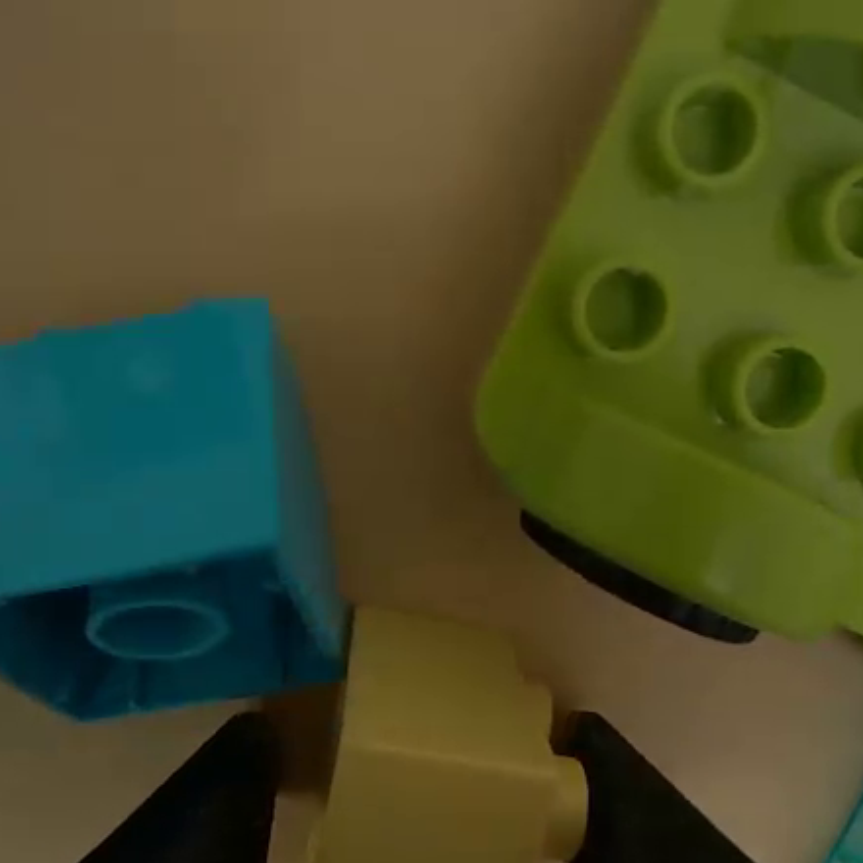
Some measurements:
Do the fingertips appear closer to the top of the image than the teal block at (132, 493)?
no
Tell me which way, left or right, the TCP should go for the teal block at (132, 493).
left
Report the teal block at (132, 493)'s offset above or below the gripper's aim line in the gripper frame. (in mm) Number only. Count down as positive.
-43
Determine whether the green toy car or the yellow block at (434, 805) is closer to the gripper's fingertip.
yellow block
